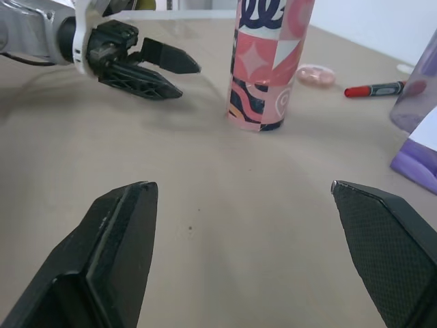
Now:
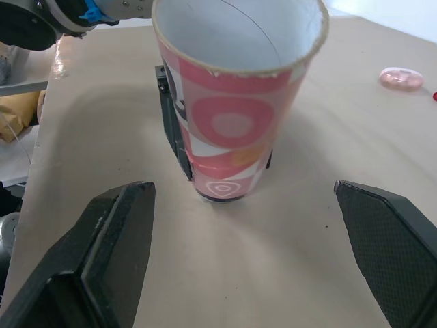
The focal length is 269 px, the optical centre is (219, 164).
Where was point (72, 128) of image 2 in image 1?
out of view
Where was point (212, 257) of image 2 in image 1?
hidden
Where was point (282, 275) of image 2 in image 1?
hidden
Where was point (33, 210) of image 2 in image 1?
out of view
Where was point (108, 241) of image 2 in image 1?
on the gripper
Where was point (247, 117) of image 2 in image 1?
moved
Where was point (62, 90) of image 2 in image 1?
out of view
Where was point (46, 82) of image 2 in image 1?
out of view
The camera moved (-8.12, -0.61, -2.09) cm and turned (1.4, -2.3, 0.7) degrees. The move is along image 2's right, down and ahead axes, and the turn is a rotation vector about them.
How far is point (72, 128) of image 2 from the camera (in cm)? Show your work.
In image 1: out of view, so can't triangulate
Depth ≈ 29.5 cm
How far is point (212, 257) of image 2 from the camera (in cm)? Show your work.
In image 1: hidden, so can't triangulate
Depth ≈ 18.3 cm
